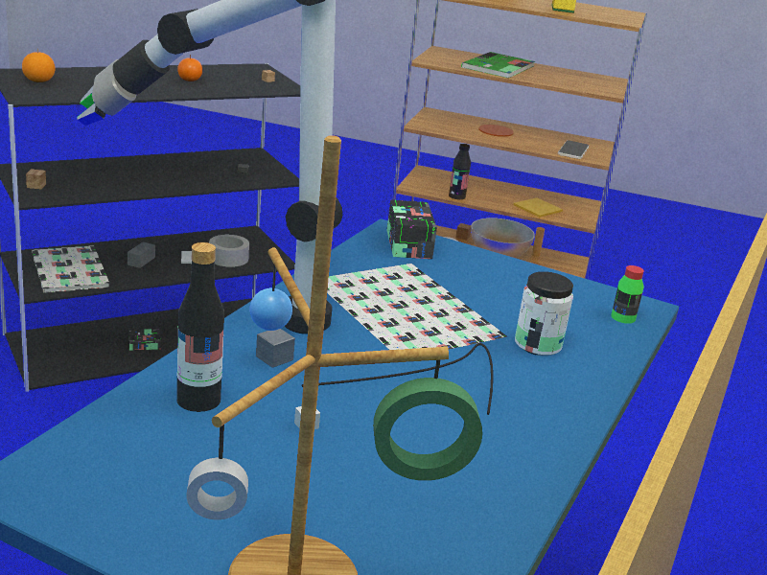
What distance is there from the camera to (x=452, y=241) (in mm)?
1973

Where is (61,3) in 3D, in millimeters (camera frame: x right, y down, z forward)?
(-1553, -1372, 4774)

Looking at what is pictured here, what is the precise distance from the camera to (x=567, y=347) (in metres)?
1.62

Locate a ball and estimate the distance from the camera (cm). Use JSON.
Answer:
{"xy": [270, 309], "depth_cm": 97.9}

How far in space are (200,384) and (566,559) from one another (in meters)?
1.12

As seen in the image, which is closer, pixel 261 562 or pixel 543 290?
pixel 261 562

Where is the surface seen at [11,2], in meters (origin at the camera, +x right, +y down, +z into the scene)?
(-1.821, -1.398, 4.847)

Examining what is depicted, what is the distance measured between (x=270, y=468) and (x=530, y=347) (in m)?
0.52

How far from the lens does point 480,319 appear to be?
66.01 inches

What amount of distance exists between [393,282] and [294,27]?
2995mm

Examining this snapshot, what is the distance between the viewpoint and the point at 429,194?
2935 millimetres

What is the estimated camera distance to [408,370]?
1499 millimetres

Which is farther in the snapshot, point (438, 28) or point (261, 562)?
point (438, 28)

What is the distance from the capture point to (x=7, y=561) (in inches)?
76.54

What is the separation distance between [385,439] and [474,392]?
0.52m

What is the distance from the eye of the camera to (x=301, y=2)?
1.36 m

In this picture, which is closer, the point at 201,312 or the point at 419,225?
the point at 201,312

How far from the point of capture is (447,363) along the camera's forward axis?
1.52 metres
